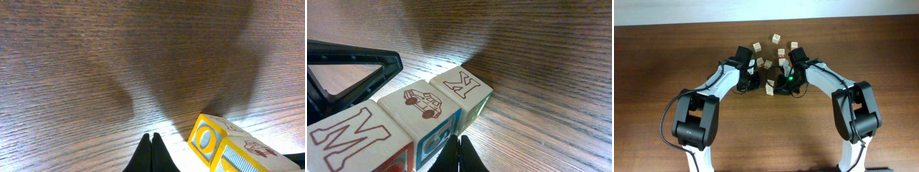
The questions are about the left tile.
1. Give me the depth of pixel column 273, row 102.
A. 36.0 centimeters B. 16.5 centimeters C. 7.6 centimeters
B.
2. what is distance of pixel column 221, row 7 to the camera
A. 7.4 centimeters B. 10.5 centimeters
B.
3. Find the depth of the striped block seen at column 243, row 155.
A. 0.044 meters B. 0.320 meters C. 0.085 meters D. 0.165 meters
C.
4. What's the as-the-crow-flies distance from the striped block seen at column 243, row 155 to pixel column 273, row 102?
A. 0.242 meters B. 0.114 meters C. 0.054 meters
B.
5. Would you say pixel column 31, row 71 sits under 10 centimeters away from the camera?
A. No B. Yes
B.
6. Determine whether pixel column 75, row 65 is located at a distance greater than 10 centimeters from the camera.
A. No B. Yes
A.
